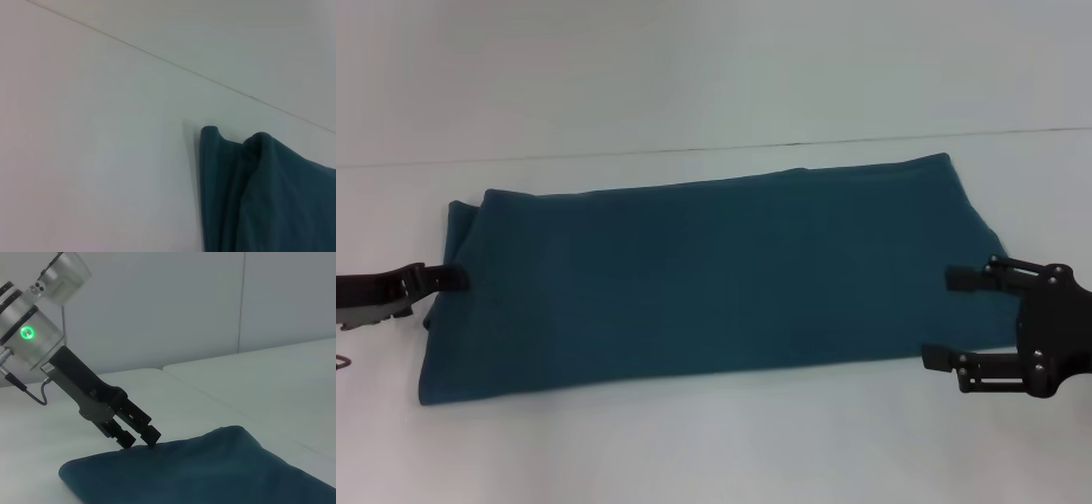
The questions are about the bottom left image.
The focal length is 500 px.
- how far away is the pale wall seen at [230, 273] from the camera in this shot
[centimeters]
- The pale wall seen at [230, 273] sits about 104.9 cm away.
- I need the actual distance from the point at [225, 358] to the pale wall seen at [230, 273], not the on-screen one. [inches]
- My estimate is 6.9 in.
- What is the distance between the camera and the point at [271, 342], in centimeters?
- Looks like 115.5 cm.
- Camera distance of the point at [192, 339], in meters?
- It's 1.056 m away.
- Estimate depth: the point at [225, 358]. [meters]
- Estimated at 1.074 m.
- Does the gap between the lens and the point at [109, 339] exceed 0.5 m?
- yes
